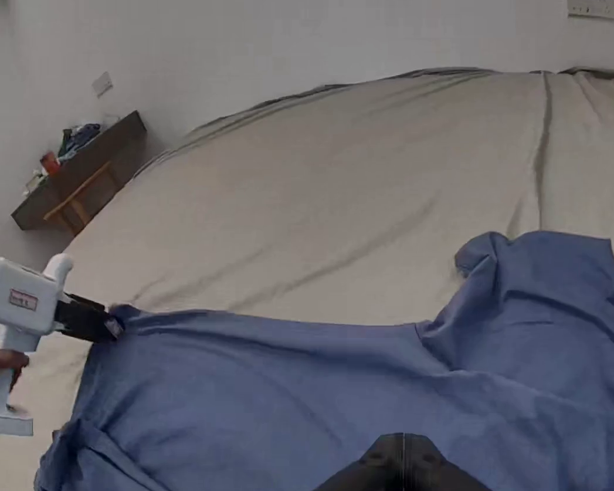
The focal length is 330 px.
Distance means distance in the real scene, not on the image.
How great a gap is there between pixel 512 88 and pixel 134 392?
1024mm

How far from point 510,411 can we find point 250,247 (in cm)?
38.9

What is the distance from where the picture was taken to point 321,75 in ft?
3.965

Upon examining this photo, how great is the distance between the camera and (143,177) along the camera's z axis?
1240mm

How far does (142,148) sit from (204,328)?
1.800m

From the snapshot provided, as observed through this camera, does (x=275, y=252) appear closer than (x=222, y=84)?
Yes

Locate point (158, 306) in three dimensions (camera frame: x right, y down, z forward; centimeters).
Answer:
(-22.1, 7.9, 46.2)

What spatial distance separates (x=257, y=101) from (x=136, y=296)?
1.107m

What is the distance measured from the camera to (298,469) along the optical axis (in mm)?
208

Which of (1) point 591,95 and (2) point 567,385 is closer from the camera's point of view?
(2) point 567,385

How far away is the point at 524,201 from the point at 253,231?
0.384m

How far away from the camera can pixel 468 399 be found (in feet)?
0.640

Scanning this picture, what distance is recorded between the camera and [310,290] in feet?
1.181

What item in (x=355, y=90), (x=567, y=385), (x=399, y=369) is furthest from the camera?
(x=355, y=90)

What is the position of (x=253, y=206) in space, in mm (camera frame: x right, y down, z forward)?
(-95, -68, 585)

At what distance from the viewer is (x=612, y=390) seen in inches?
5.73

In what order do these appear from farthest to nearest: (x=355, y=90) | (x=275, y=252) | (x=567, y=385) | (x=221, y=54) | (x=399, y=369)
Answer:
(x=221, y=54) > (x=355, y=90) > (x=275, y=252) > (x=399, y=369) > (x=567, y=385)

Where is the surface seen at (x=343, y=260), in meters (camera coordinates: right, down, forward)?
(0.041, 0.017, 0.378)

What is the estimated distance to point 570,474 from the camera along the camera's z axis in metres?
0.125

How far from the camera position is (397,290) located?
1.024 ft

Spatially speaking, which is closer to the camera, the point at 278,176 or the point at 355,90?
the point at 278,176

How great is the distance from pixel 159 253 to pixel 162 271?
0.252 feet

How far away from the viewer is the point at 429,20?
928 mm
